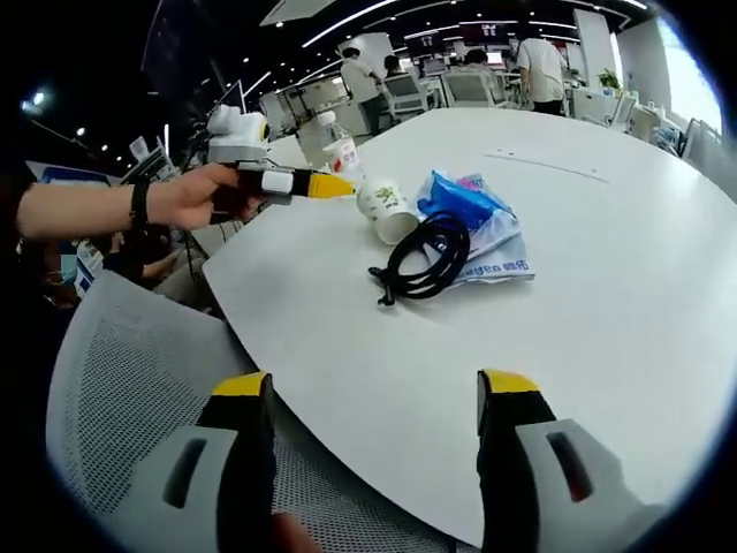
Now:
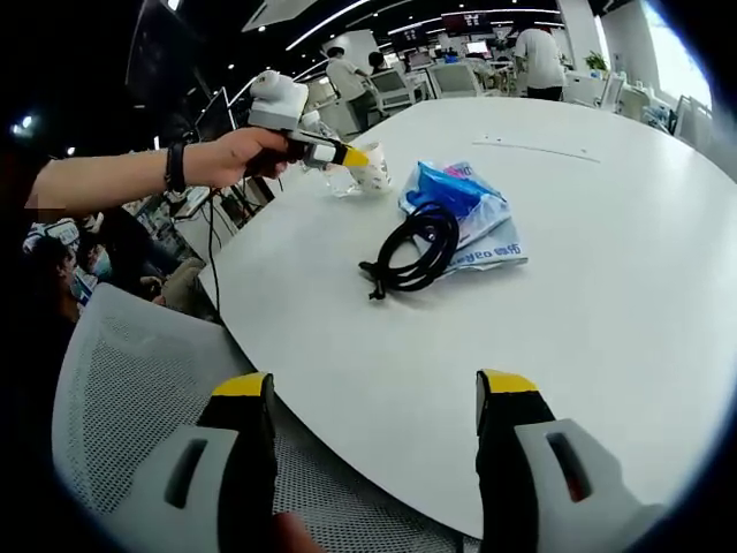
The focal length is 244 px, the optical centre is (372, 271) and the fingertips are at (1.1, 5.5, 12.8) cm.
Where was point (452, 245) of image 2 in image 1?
[463, 256]
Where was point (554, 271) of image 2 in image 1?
[560, 288]
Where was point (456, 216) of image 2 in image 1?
[467, 227]
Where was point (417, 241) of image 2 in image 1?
[427, 250]
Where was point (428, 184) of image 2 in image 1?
[441, 194]
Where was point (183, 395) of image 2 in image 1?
[183, 389]
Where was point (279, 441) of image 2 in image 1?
[277, 440]
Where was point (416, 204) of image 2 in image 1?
[427, 213]
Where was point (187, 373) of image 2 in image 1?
[187, 367]
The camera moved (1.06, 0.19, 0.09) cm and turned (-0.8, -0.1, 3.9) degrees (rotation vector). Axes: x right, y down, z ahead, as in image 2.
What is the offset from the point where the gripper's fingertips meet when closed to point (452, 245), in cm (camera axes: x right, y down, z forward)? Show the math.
Match in image 1: (463, 256)
Lens distortion: too large to triangulate
Depth by eye ≈ 22.1 cm
Right of the camera ≈ 7.6 cm
Down from the camera ≈ -2.5 cm
Offset = (right, down, depth) - fingertips = (7.6, -2.5, 22.1) - (1.1, 5.5, 12.8) = (6.5, -8.0, 9.3) cm
Would the fingertips close on that exact spot? no
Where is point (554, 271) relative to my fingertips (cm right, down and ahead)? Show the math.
Match in image 1: (560, 288)
Lens distortion: too large to triangulate
Depth by eye ≈ 19.4 cm
Right of the camera ≈ 18.1 cm
Down from the camera ≈ 0.0 cm
Offset = (right, down, depth) - fingertips = (18.1, 0.0, 19.4) - (1.1, 5.5, 12.8) = (17.0, -5.5, 6.6) cm
Would the fingertips close on that exact spot? no
